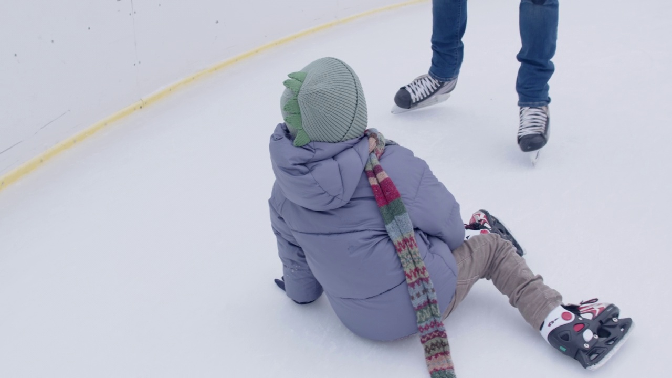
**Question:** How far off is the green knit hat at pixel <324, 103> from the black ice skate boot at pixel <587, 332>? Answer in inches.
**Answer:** 32.1 in.

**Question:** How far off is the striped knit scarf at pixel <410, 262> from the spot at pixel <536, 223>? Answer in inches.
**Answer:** 31.4 in.

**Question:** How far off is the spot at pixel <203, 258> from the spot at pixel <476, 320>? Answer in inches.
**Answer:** 33.8 in.

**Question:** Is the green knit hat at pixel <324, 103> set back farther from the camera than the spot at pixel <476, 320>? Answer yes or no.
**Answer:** No.

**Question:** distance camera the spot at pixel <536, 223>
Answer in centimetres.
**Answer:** 289.0 cm.

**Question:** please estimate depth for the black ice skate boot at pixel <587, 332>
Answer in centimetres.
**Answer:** 226.0 cm.

